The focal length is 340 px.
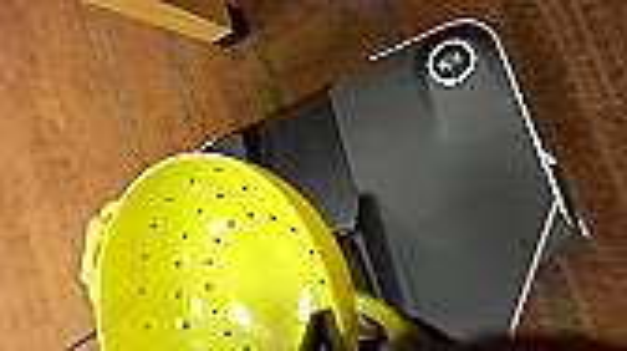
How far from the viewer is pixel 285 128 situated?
0.605 meters

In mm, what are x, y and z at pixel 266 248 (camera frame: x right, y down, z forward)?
(-22, 35, 161)

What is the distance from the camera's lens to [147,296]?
16.0cm

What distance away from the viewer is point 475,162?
1.321 feet

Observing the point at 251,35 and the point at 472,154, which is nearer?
the point at 472,154

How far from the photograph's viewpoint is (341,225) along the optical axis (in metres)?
0.519

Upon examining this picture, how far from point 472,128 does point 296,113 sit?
29.4cm

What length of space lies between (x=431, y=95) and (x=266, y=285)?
1.156ft

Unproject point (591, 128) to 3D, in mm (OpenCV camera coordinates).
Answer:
(468, -78, 564)

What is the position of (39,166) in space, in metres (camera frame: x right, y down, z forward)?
(-1.301, -0.043, 1.603)

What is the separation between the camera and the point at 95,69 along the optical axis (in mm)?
1275

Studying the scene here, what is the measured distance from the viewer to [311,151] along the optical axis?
0.562m

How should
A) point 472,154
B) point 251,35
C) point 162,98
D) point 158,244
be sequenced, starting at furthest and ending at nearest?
1. point 162,98
2. point 251,35
3. point 472,154
4. point 158,244

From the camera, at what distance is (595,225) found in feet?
1.884

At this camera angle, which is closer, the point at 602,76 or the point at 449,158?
the point at 449,158

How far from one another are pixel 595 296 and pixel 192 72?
108.8 centimetres

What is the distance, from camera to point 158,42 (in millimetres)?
1074

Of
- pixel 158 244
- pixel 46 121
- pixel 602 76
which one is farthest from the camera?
pixel 46 121

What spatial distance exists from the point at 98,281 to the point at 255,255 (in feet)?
0.227

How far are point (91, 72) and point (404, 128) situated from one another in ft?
4.353

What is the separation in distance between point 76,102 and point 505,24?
4.985 feet

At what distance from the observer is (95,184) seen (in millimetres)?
1374

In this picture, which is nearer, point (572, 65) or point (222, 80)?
point (572, 65)
